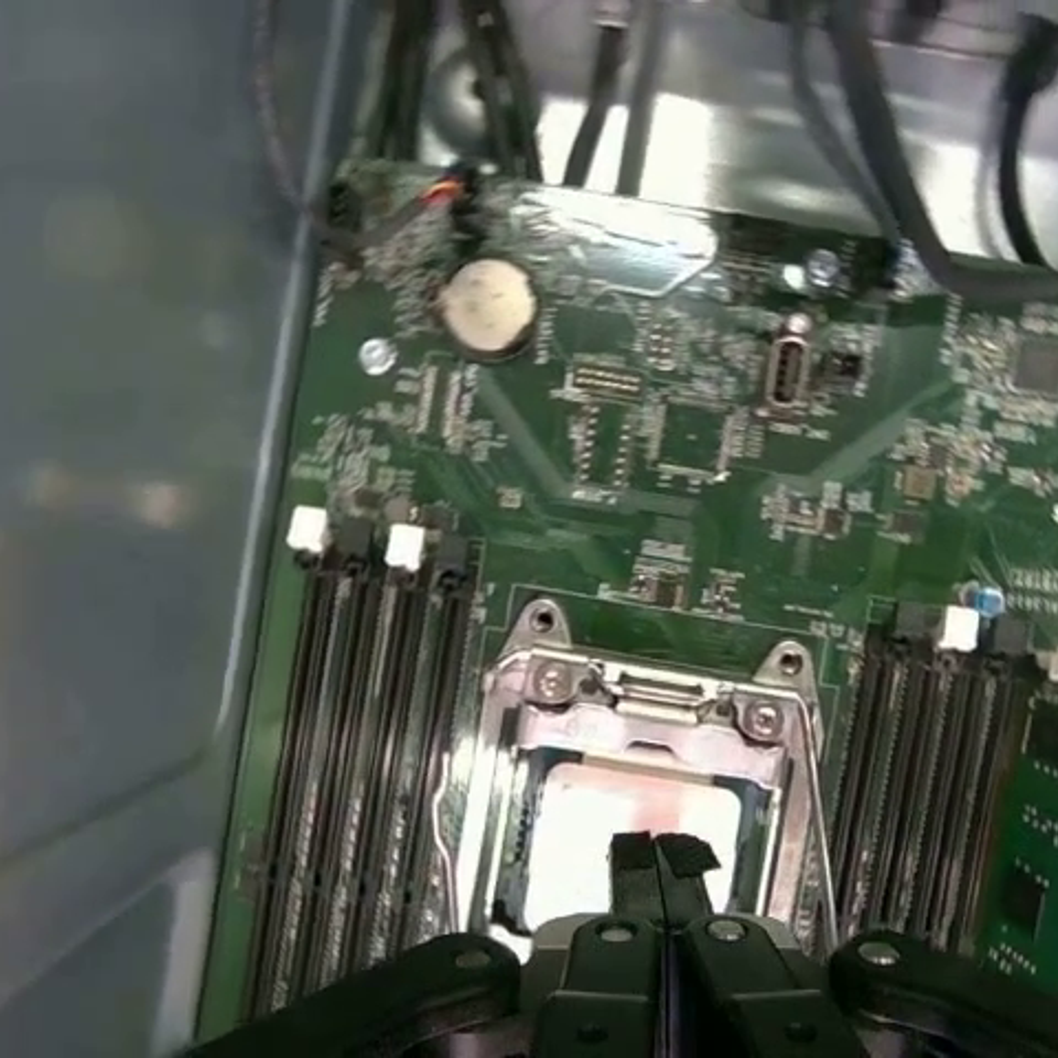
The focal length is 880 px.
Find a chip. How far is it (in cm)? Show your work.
Position in the image: (1041, 362)
Endpoints: (1035, 391), (1048, 338)
Size in the image = sqrt((1048 - 1035)**2 + (391 - 338)**2) = 55 px
Actual size ~ 1.2 cm
Depth = focal length * actual size / size in the image = 880 * 1.2 / 55 = 19.2 cm
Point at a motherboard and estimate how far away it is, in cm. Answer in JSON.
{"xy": [772, 549], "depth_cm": 19.5}
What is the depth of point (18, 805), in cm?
12.5
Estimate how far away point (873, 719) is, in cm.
19.3
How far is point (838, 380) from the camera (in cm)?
19.4
